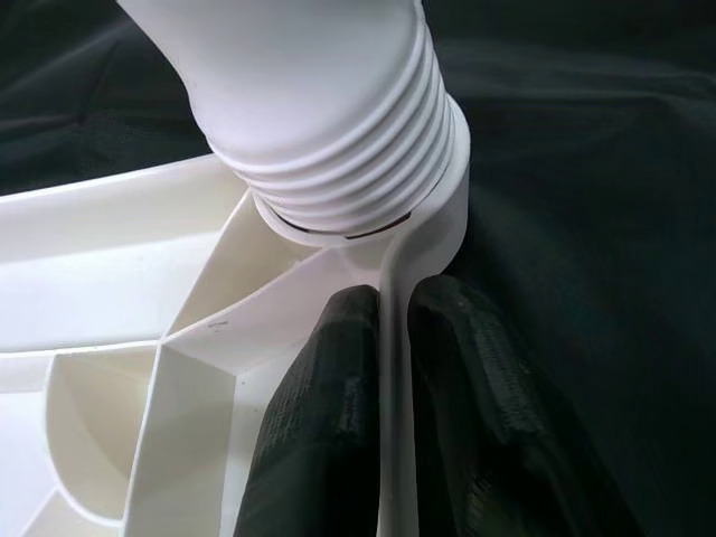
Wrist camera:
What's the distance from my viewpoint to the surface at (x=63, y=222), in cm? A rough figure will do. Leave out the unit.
17
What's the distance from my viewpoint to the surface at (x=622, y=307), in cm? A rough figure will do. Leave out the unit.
12
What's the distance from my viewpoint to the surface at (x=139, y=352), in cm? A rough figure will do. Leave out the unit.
13
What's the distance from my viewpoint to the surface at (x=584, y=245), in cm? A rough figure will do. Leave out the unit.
13
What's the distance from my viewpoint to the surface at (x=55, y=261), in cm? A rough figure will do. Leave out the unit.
19
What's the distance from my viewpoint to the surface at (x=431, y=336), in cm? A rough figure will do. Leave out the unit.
8
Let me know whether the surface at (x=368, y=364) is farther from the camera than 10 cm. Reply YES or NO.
NO
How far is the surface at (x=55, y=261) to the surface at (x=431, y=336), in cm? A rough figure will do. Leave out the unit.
17
